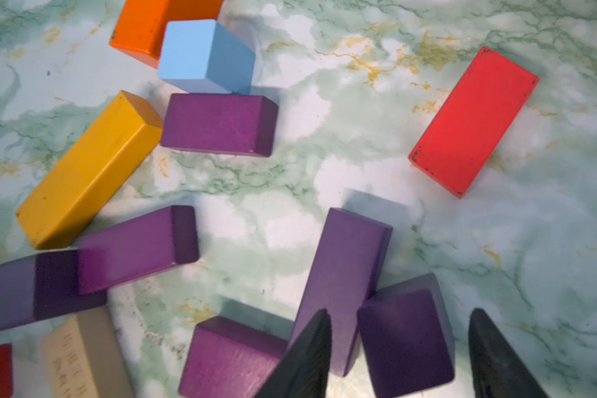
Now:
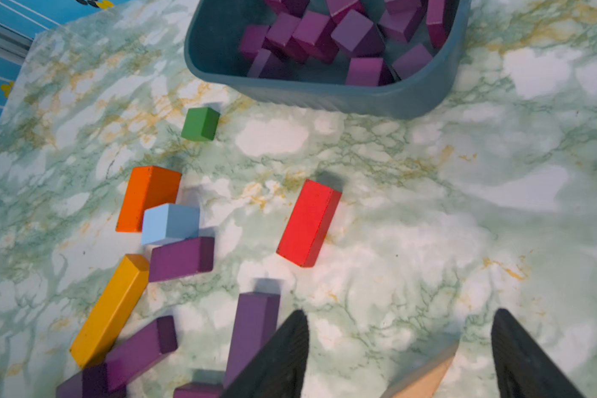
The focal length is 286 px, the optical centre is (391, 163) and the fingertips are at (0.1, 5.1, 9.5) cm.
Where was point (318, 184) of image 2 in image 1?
[509, 65]
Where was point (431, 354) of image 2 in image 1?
out of view
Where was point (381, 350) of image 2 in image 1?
[577, 365]
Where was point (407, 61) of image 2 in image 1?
out of view
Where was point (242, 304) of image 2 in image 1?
[332, 226]
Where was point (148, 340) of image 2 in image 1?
[152, 235]
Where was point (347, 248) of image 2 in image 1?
[530, 185]
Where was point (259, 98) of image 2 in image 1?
out of view
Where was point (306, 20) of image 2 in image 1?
out of view
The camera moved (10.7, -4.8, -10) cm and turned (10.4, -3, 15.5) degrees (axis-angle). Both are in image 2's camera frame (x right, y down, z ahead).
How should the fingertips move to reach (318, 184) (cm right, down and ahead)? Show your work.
Match in image 1: (509, 65)
Lens distortion: small
With the camera's turn undone = (509, 65) rotated by (-10.4, 3, -15.5) degrees = (497, 90)
Shift in x = 497 - 318 = 179 px
Pixels from centre = 497 - 391 = 106 px
Depth = (focal length · move right - pixels from centre · move ahead) / shift = (286 · 10.7 - 106 · (-10)) / 179 = (3060.2 - (-1060)) / 179 = 4120.2 / 179 = 23.0 cm
Right of the camera = (x - centre x) · depth / focal length = (318 - 391) · 23.0 / 286 = -5.9 cm
Down from the camera = (y - centre y) · depth / focal length = (184 - 163) · 23.0 / 286 = 1.7 cm
Offset = (right, down, depth) - fingertips = (-5.9, 1.7, 23.0) - (0.1, 5.1, 9.5) = (-6.0, -3.4, 13.5) cm
Between the fingers? no
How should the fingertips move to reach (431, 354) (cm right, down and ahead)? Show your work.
Match in image 1: out of view, so can't triangulate
Depth ≈ 18.8 cm
Right of the camera ≈ 2.6 cm
Down from the camera ≈ 11.8 cm
Offset = (right, down, depth) - fingertips = (2.6, 11.8, 18.8) - (0.1, 5.1, 9.5) = (2.5, 6.7, 9.3) cm
Between the fingers? no
